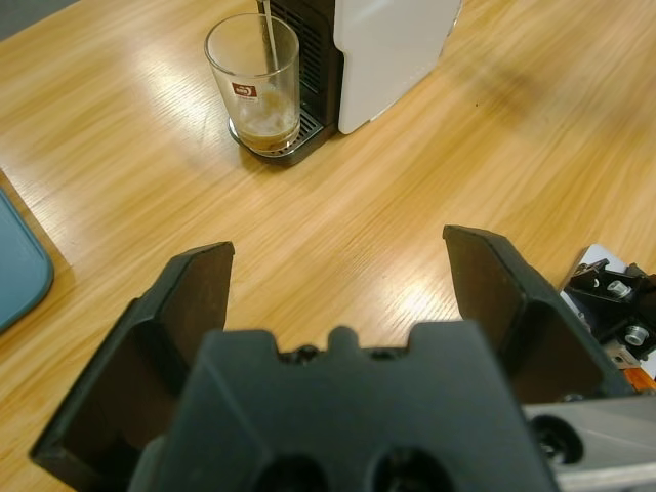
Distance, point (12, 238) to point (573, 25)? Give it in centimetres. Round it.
roughly 78 cm

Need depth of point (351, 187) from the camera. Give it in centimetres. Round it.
It's 32 cm away.

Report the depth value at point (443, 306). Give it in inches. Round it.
It's about 11 in away.

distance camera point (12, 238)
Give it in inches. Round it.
Roughly 11 in from the viewpoint.

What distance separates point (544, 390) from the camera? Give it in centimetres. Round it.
Looks like 7 cm.

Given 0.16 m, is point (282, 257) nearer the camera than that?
no

